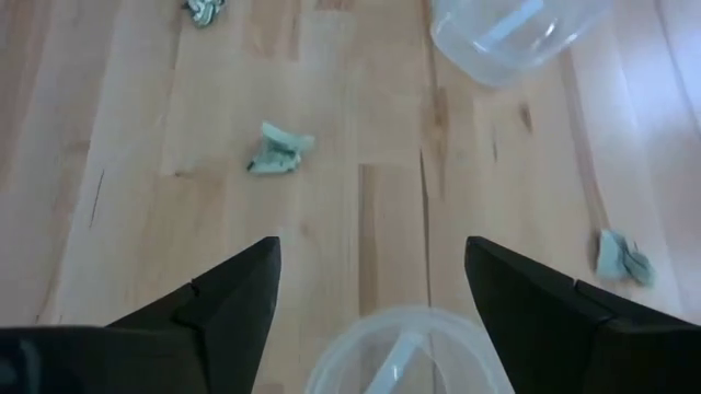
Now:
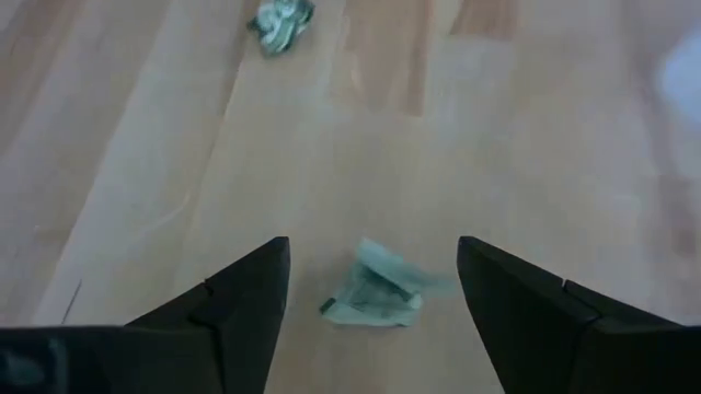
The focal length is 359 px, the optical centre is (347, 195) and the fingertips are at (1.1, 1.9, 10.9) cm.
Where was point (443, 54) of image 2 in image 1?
[310, 22]
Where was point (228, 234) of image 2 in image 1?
[189, 136]
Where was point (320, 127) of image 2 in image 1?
[237, 70]
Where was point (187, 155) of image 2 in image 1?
[156, 92]
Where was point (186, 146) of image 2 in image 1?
[154, 86]
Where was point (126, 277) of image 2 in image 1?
[131, 168]
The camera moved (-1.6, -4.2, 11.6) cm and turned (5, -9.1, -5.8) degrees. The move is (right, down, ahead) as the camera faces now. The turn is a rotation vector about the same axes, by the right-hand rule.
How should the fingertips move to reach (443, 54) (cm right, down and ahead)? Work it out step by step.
Match in image 1: (310, 22)
Lens distortion: small
With the camera's turn undone = (310, 22) rotated by (-5, 9.1, 5.8) degrees = (383, 59)
Disparity in x = 383 - 443 = -60 px
Pixels from centre = 383 - 347 = 36 px
Depth = (focal length * move right - pixels from centre * move ahead) / disparity = (359 * (-1.6) - 36 * 11.6) / (-60) = (-574.4 - 417.6) / (-60) = -992 / (-60) = 16.5 cm
Right of the camera = (x - centre x) * depth / focal length = (443 - 347) * 16.5 / 359 = 4.4 cm
Down from the camera = (y - centre y) * depth / focal length = (54 - 195) * 16.5 / 359 = -6.5 cm
From the fingertips = (right, down, depth) - fingertips = (4.4, -6.5, 16.5) - (1.1, 1.9, 10.9) = (3.3, -8.4, 5.6) cm
Would the fingertips close on that exact spot? no
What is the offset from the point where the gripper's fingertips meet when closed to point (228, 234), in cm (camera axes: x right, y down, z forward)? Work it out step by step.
Match in image 1: (189, 136)
Lens distortion: small
With the camera's turn undone = (189, 136) rotated by (-5, 9.1, 5.8) degrees = (259, 158)
Disparity in y = 158 - 234 = -76 px
Pixels from centre = 158 - 195 = -37 px
Depth = (focal length * move down - pixels from centre * move ahead) / disparity = (359 * (-4.2) - (-37) * 11.6) / (-76) = (-1507.8 - (-429.2)) / (-76) = -1078.6 / (-76) = 14.2 cm
Right of the camera = (x - centre x) * depth / focal length = (228 - 347) * 14.2 / 359 = -4.7 cm
Down from the camera = (y - centre y) * depth / focal length = (234 - 195) * 14.2 / 359 = 1.5 cm
From the fingertips = (right, down, depth) - fingertips = (-4.7, 1.5, 14.2) - (1.1, 1.9, 10.9) = (-5.8, -0.4, 3.3) cm
Would the fingertips close on that exact spot? no
